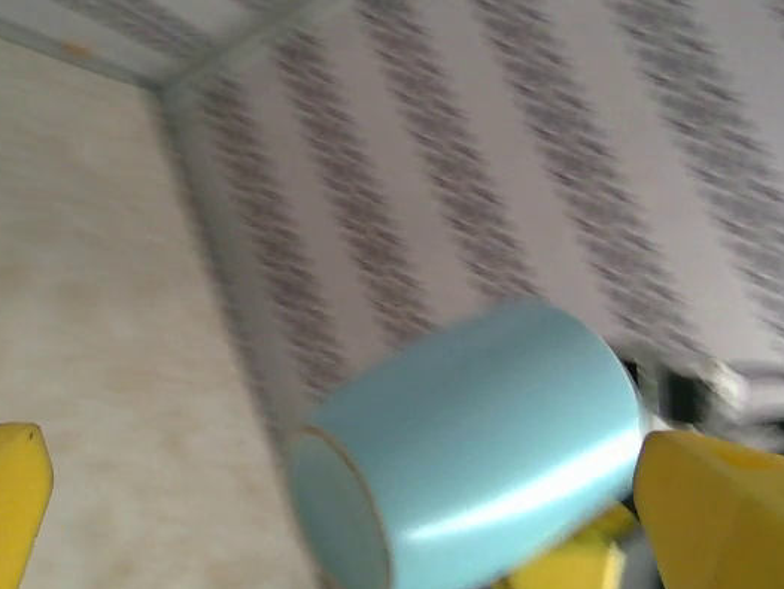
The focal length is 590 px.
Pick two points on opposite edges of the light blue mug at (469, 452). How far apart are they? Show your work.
True size ≈ 12.1 cm
Edges: (309, 548), (619, 364)
Size in pixels = √((619 - 309)² + (548 - 364)²) = 360 px
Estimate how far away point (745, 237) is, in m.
0.617
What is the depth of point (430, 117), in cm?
74.6
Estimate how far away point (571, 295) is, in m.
0.682
